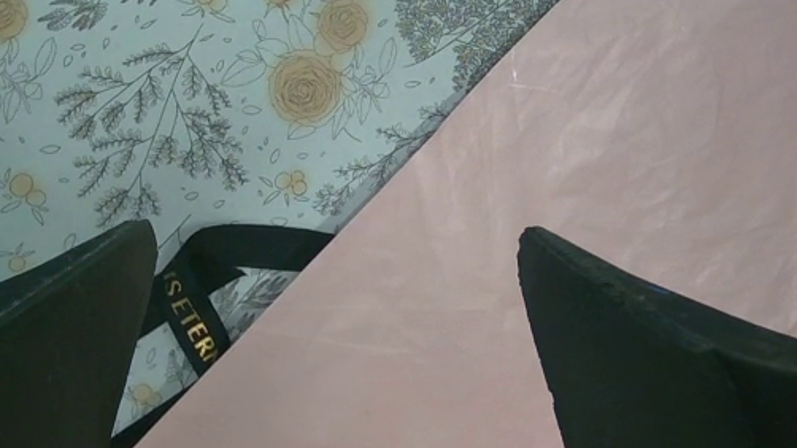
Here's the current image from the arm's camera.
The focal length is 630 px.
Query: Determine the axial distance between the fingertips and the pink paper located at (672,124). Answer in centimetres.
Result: 17.0cm
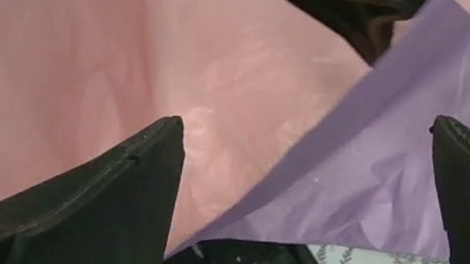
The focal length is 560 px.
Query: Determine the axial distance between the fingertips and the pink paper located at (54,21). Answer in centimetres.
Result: 17.2cm
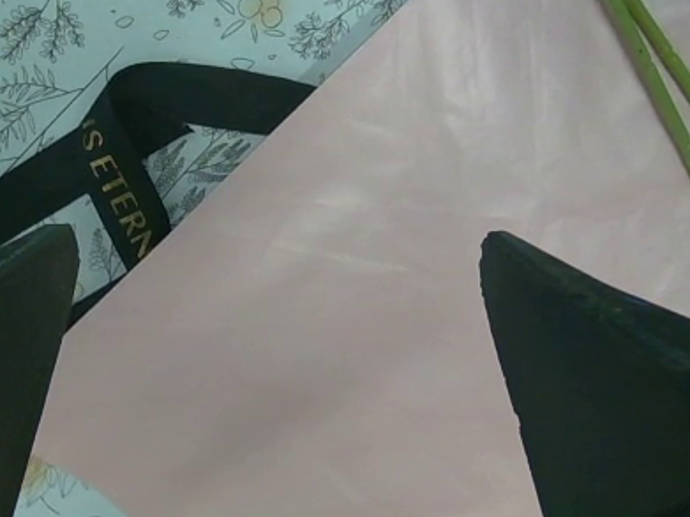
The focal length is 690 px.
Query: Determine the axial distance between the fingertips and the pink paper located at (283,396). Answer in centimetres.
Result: 3.2cm
